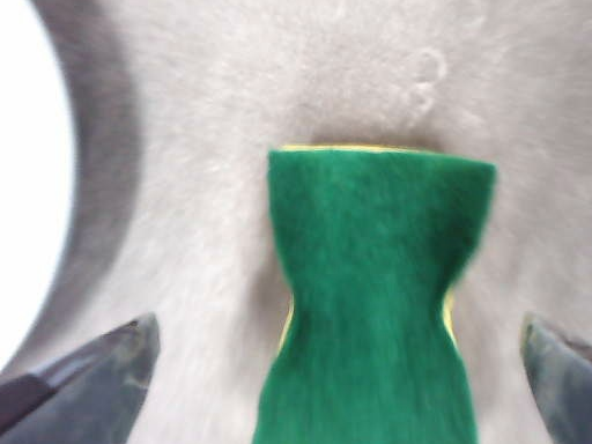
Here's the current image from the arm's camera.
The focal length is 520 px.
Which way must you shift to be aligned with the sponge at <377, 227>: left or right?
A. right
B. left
A. right
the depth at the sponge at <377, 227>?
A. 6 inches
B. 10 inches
A. 6 inches
